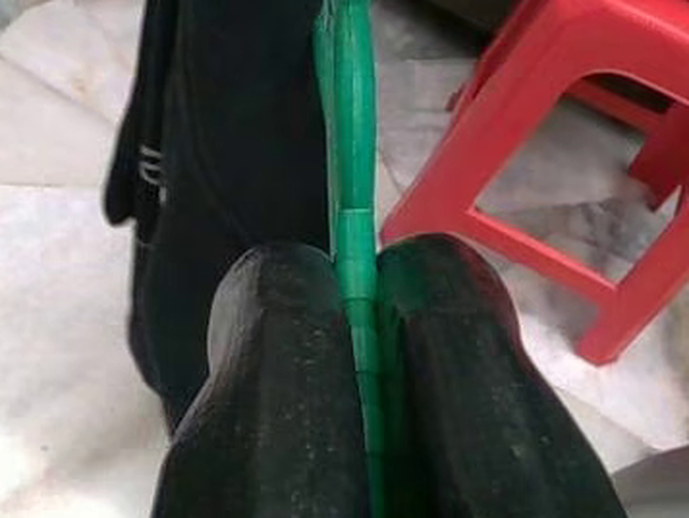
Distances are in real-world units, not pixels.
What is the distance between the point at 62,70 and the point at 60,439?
1.697 ft

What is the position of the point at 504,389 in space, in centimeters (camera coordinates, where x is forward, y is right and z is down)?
(6.6, 1.3, 1.1)

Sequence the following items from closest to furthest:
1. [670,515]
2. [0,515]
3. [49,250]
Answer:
[670,515]
[0,515]
[49,250]

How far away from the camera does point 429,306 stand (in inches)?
3.00

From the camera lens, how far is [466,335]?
71mm

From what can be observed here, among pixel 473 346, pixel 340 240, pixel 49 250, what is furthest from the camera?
pixel 49 250

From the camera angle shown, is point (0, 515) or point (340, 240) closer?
point (340, 240)

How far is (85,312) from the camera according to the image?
0.892 m

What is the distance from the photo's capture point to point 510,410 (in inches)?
2.52

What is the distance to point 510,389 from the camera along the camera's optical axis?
66 mm

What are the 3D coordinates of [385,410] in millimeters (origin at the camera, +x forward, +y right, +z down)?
(76, 4, 14)

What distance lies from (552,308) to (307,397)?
101.7 cm

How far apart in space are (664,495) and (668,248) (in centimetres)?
46.3

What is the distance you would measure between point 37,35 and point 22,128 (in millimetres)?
168

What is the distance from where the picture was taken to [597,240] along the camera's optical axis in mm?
1107

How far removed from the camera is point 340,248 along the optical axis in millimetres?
93

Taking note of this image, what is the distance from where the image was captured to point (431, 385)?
0.067 metres

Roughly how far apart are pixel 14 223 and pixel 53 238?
0.051 m

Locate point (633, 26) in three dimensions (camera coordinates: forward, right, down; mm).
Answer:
(680, 247, -199)

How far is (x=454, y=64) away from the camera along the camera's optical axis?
4.029 feet

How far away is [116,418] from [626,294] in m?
0.579

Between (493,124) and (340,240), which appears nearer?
(340,240)

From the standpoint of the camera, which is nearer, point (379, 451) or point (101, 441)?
point (379, 451)
